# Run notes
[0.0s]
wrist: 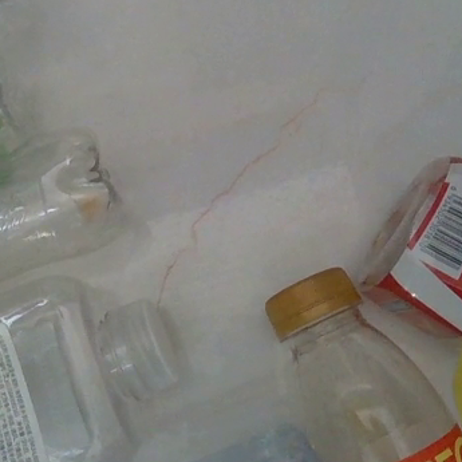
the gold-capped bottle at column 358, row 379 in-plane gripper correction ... right by 0.067 metres, then down by 0.098 metres
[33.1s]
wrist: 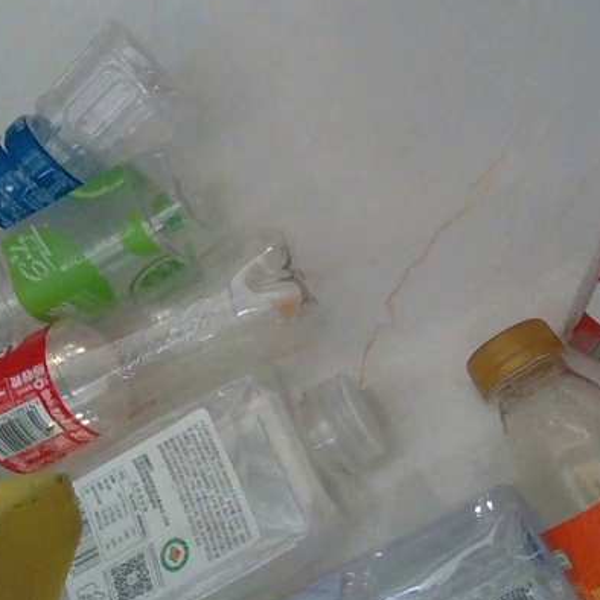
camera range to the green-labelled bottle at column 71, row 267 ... 0.282 metres
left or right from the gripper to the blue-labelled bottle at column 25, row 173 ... left
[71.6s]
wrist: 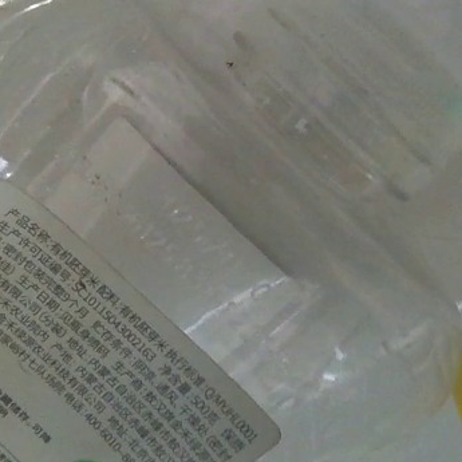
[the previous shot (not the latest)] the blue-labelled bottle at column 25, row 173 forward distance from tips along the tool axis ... 0.226 metres
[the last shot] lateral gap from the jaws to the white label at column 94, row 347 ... left by 0.017 metres
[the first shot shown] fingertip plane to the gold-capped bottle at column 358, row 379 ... 0.083 metres
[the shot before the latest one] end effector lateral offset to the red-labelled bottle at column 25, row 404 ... left by 0.153 metres
